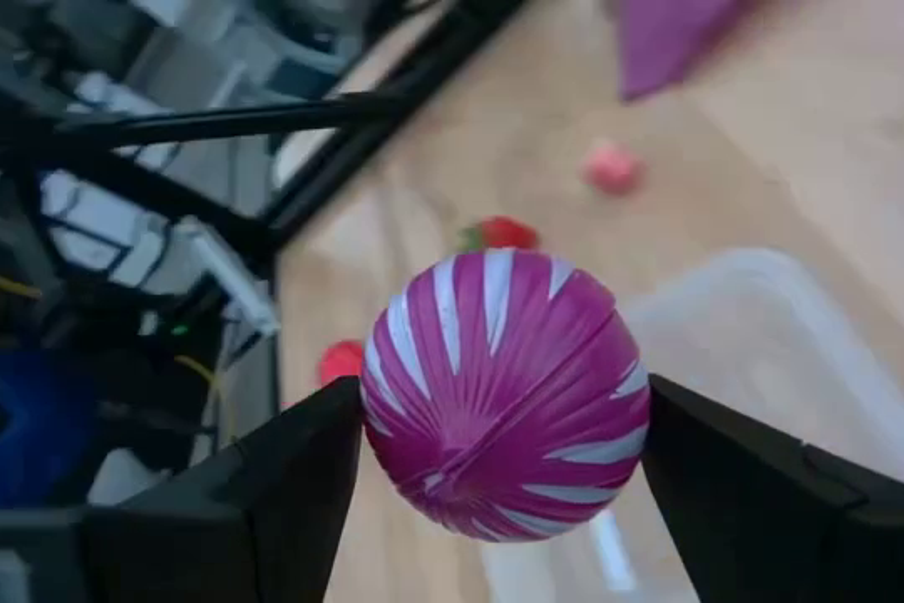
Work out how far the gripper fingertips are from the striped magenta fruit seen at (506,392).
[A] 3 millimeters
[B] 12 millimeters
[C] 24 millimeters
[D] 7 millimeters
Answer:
C
